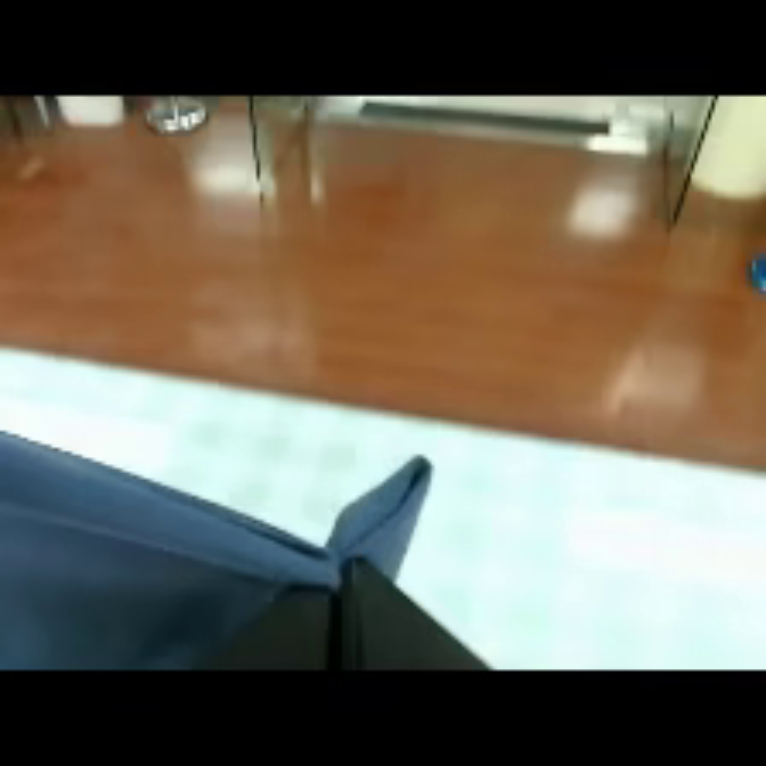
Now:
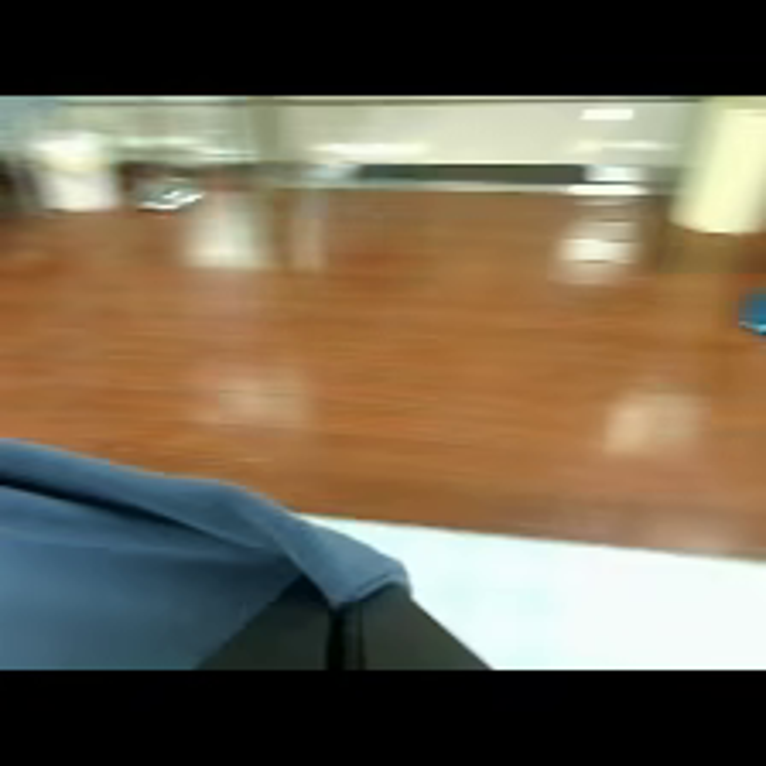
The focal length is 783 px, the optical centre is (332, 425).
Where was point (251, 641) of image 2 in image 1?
on the gripper
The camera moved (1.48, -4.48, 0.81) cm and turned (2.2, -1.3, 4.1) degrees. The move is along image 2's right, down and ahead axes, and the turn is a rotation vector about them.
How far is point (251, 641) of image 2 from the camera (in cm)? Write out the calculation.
Same point in image 1: it moves with the camera, so can't triangulate
Depth by eye ~ 14.2 cm
